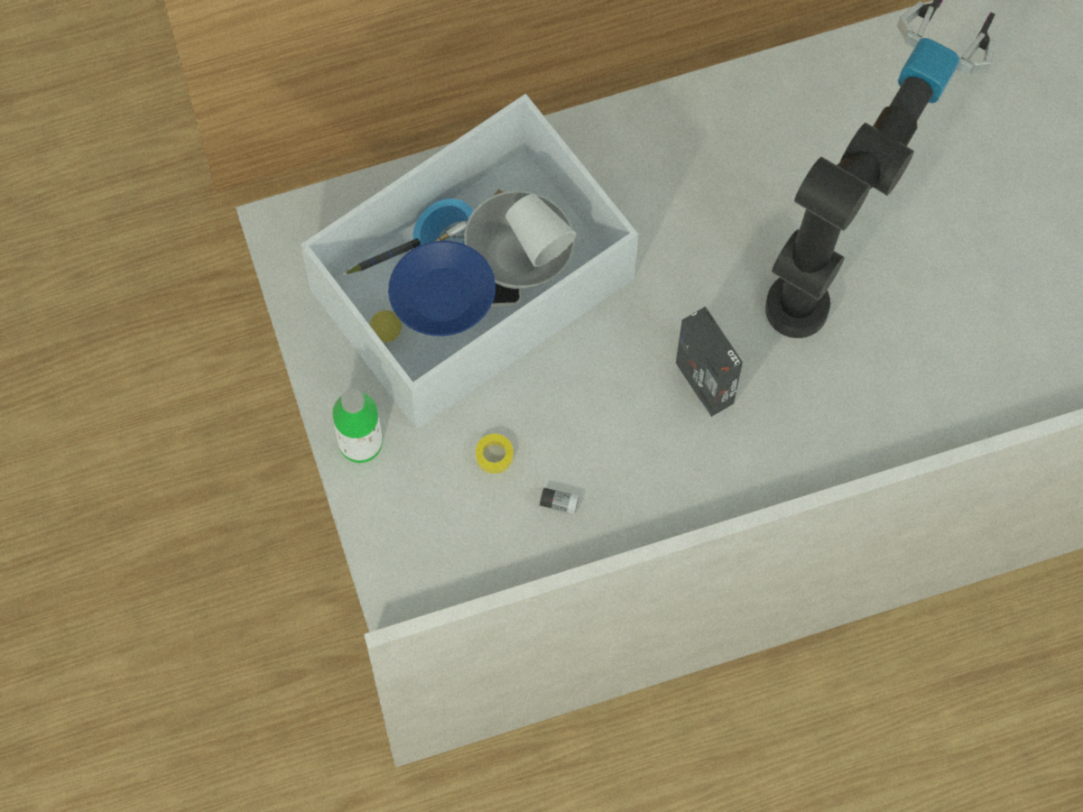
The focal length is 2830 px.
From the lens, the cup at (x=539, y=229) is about 387 centimetres away.
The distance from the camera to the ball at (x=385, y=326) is 395 centimetres.
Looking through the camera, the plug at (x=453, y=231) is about 391 centimetres away.
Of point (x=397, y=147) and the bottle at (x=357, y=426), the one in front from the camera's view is the bottle at (x=357, y=426).
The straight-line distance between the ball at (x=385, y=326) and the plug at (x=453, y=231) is 17 centimetres.
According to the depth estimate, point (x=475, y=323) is 384 centimetres from the camera.
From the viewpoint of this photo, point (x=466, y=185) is 405 centimetres away.
